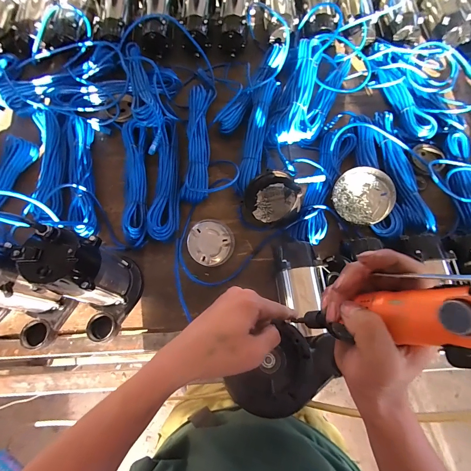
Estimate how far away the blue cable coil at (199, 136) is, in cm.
71.5
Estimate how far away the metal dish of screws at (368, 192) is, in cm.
64.6
